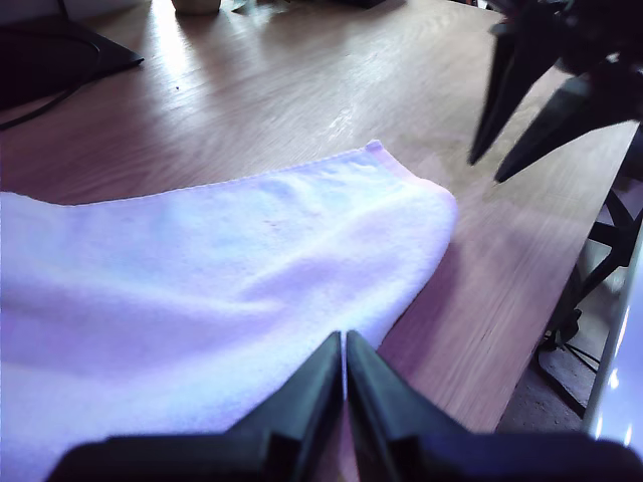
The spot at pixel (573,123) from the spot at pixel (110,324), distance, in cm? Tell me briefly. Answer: The distance is about 28.0 centimetres.
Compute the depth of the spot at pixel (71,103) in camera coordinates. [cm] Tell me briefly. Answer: That's 39.7 centimetres.
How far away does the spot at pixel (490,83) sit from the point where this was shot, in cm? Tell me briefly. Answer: About 29.5 centimetres from the camera.
